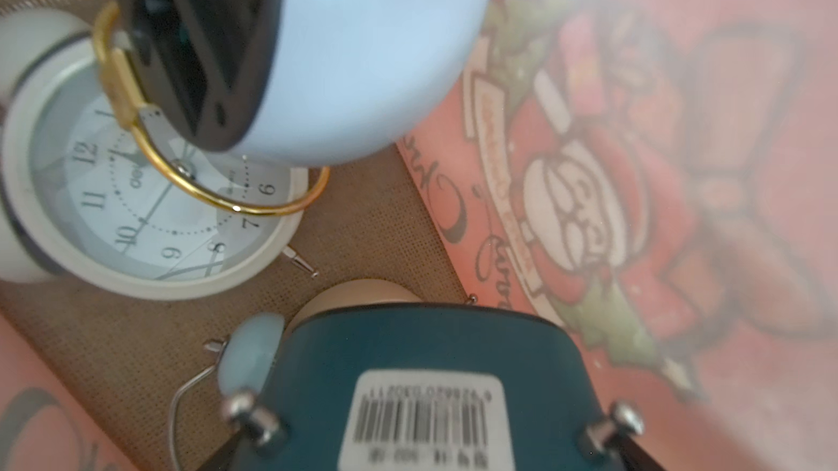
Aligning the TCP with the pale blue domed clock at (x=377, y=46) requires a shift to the left.
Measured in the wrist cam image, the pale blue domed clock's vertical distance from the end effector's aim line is 0.087 m up.
